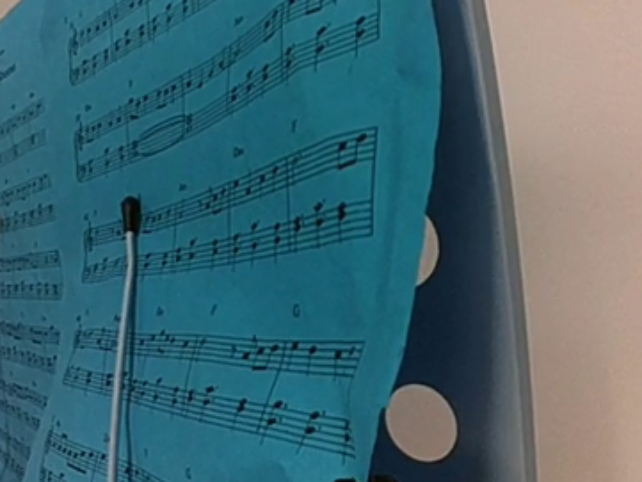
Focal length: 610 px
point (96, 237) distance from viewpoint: 21.9 centimeters.
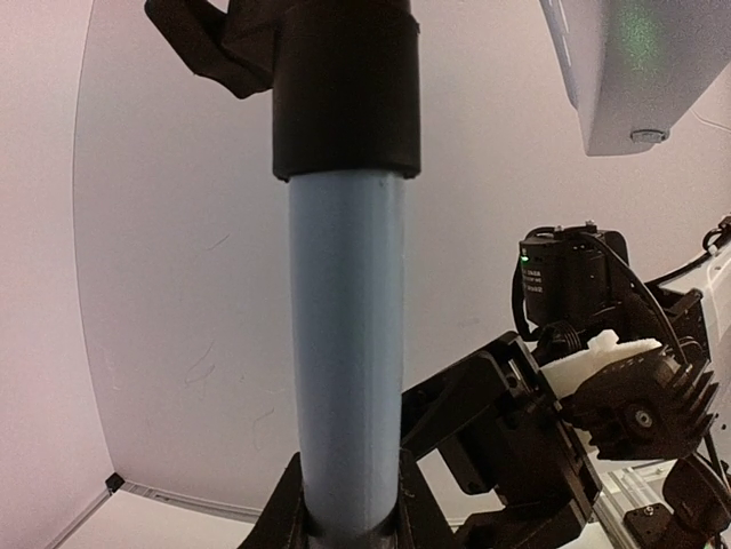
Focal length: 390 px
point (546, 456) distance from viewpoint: 14.0 centimeters.
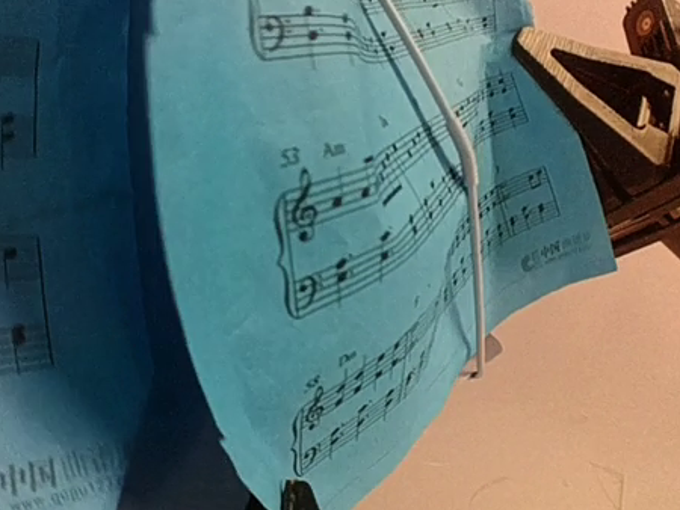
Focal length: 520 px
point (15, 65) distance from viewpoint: 7.3 centimeters.
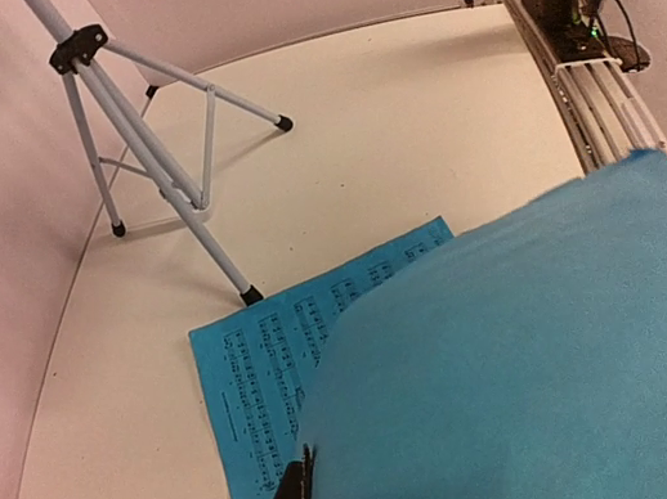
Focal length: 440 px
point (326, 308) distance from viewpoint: 43.4 centimeters.
